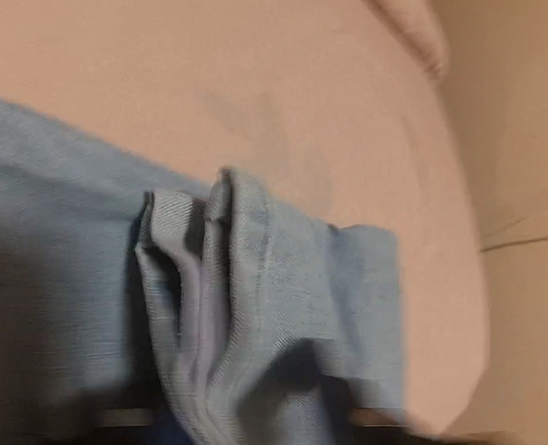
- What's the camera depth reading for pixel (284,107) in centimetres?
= 22.9
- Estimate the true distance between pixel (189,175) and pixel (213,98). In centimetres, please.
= 5.1
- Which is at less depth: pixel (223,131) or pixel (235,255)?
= pixel (235,255)
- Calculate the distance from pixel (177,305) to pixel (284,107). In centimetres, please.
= 16.0
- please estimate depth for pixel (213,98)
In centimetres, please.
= 18.1
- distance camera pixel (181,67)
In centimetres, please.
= 17.1
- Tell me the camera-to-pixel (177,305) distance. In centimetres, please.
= 10.8
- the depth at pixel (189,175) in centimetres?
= 15.6
